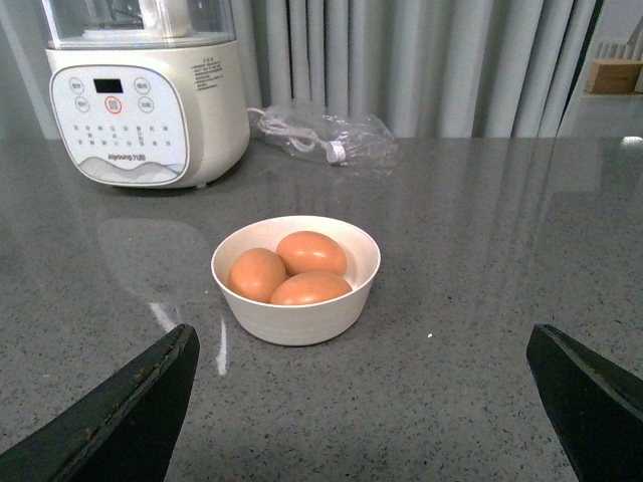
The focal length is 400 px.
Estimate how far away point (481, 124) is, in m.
0.741
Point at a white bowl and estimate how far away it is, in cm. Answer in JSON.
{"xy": [308, 323], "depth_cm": 24.8}
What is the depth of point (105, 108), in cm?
42.4
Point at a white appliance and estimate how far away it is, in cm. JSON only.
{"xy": [146, 85], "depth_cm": 40.8}
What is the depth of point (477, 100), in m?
0.714
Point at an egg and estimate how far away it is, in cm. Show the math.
Position in the image: (311, 286)
Opposite edges: (272, 295), (345, 280)
Span in the image = sqrt((345 - 272)^2 + (295 - 280)^2) = 75 px
True span ≈ 5.0 cm
Depth = focal length * true span / span in the image = 400 * 5.0 / 75 = 26.7 cm
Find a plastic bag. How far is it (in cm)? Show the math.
Position in the image: (299, 128)
Opposite edges: (318, 159), (327, 115)
Span in the image = sqrt((327 - 318)^2 + (159 - 115)^2) = 45 px
True span ≈ 6.6 cm
Depth = focal length * true span / span in the image = 400 * 6.6 / 45 = 58.7 cm
